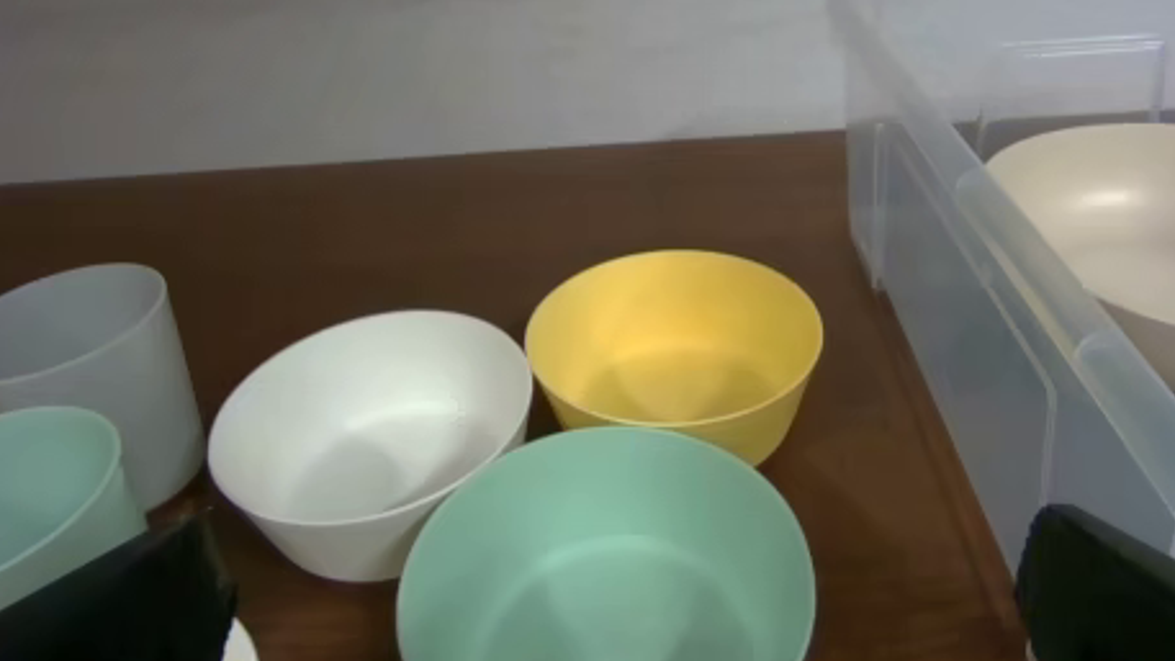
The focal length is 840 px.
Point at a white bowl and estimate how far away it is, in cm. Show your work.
Location: (381, 410)
Opposite edges: (268, 534), (469, 317)
Size in pixels = sqrt((469 - 268)^2 + (534 - 317)^2) = 296 px
Real size: about 11.6 cm
Distance = focal length * real size / size in pixels = 840 * 11.6 / 296 = 32.9 cm
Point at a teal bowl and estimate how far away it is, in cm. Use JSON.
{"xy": [605, 603], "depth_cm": 28.0}
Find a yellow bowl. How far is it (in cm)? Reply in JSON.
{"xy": [677, 335], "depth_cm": 39.8}
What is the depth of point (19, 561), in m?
0.21
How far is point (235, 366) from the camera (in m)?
0.42
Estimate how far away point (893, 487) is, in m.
0.32
